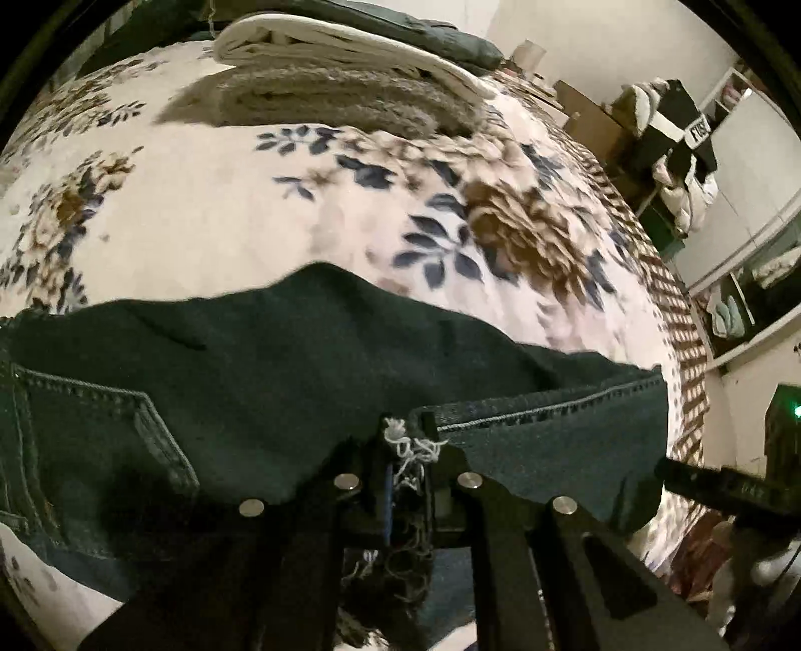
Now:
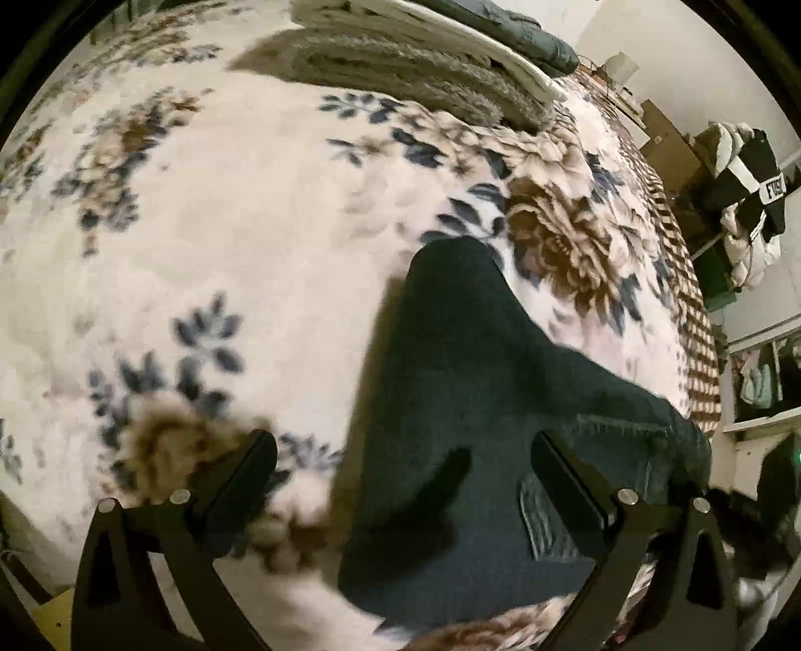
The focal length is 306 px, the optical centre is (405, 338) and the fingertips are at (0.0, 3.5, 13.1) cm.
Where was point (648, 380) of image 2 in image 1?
[636, 345]
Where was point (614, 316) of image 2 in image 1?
[590, 294]
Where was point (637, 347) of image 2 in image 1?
[617, 318]
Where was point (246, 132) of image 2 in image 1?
[184, 185]
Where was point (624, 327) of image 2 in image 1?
[602, 302]
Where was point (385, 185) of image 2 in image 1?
[343, 214]
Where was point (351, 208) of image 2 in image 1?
[314, 244]
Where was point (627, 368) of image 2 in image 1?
[615, 339]
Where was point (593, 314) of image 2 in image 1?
[573, 298]
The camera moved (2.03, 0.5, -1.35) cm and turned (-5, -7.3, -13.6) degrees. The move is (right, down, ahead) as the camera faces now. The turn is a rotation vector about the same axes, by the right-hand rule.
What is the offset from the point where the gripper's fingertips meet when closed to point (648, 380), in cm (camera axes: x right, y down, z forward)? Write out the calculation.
In image 1: (636, 345)
Lens distortion: too large to triangulate
Depth ≈ 23.3 cm
Right of the camera ≈ 24.3 cm
Down from the camera ≈ 4.1 cm
Offset = (right, down, depth) - fingertips = (24.3, 4.1, 23.3) - (0.0, 3.5, 13.1) = (24.3, 0.6, 10.2) cm
Is that point where the fingertips would close? no
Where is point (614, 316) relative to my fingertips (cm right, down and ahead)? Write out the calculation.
In image 1: (590, 294)
Lens distortion: too large to triangulate
Depth ≈ 23.7 cm
Right of the camera ≈ 19.5 cm
Down from the camera ≈ -2.1 cm
Offset = (right, down, depth) - fingertips = (19.5, -2.1, 23.7) - (0.0, 3.5, 13.1) = (19.5, -5.6, 10.6) cm
Is that point where the fingertips would close? no
